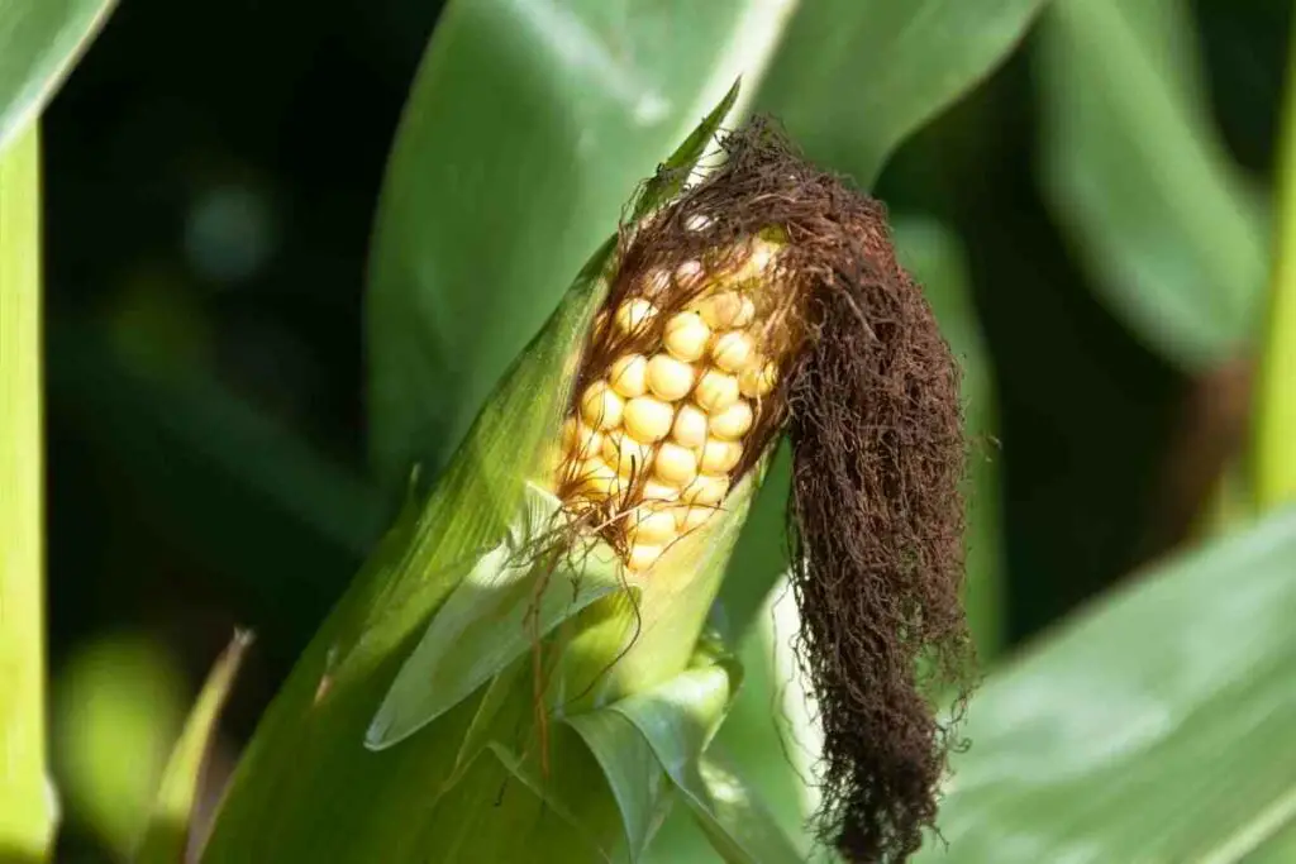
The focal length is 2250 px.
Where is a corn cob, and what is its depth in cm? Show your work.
Pixel: (672, 399)
Edges: (608, 539), (758, 235)
Size in the image = sqrt((758 - 608)^2 + (539 - 235)^2) = 339 px
Real size ≈ 6.2 cm
Depth = focal length * real size / size in the image = 2250 * 6.2 / 339 = 41.2 cm
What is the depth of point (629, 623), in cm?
42.8
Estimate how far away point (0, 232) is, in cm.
47.2
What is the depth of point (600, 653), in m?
0.430
